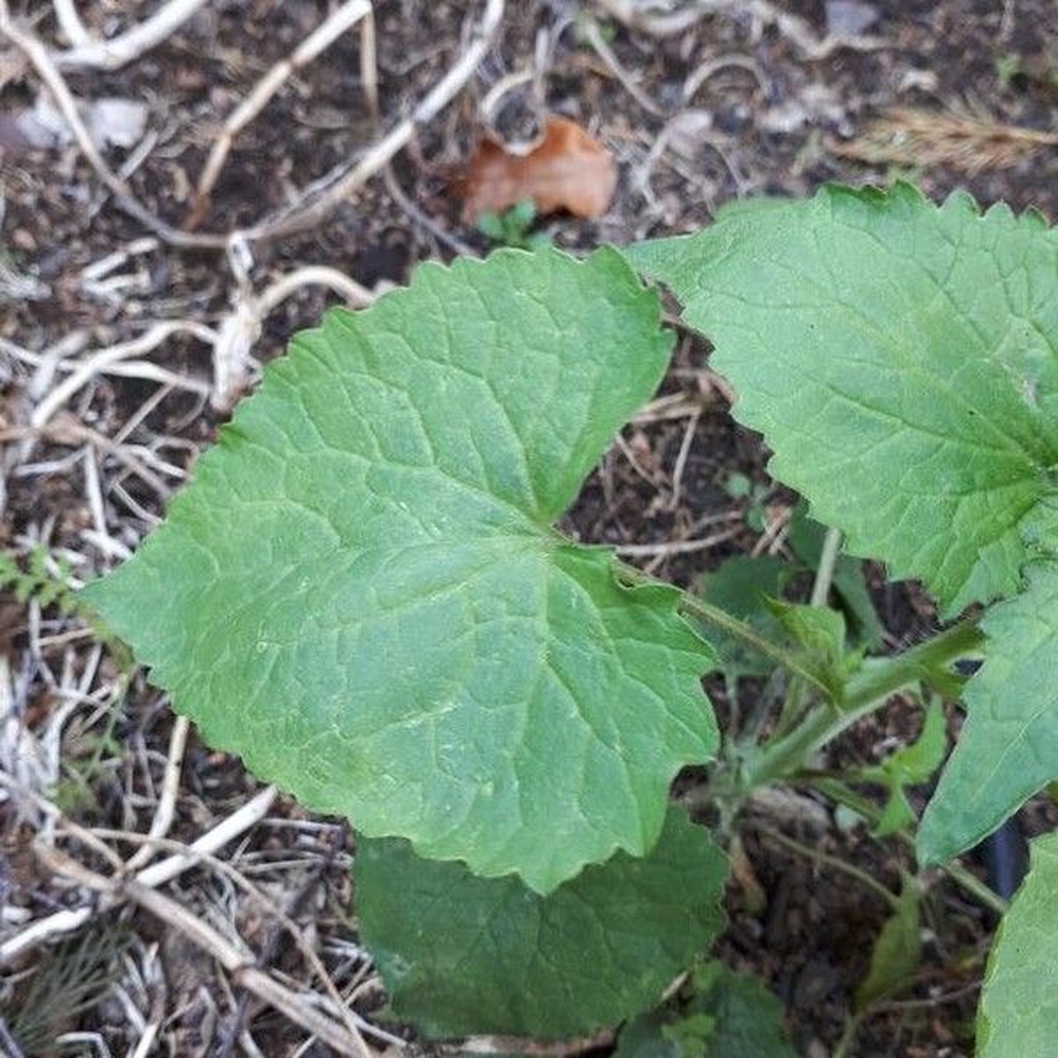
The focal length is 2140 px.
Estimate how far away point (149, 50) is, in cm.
55.0
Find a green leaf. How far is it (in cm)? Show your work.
Location: (436, 573)
Edges: (415, 277), (473, 870)
Size in the image = sqrt((473 - 415)^2 + (870 - 277)^2) = 596 px
Physical size ≈ 10.7 cm
Depth = focal length * physical size / size in the image = 2140 * 10.7 / 596 = 38.4 cm
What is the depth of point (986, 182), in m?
0.567
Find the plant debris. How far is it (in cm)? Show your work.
Location: (542, 175)
Edges: (461, 184), (616, 166)
Size in the image = sqrt((616 - 461)^2 + (184 - 166)^2) = 156 px
Physical size ≈ 4.0 cm
Depth = focal length * physical size / size in the image = 2140 * 4.0 / 156 = 54.9 cm
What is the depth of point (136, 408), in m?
0.514
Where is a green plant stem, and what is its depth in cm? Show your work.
Location: (859, 702)
Edges: (741, 782), (976, 623)
Size in the image = sqrt((976 - 741)^2 + (782 - 623)^2) = 284 px
Physical size ≈ 5.4 cm
Depth = focal length * physical size / size in the image = 2140 * 5.4 / 284 = 40.7 cm
